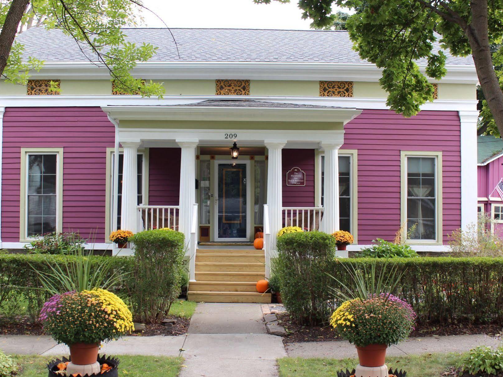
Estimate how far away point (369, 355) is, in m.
4.211
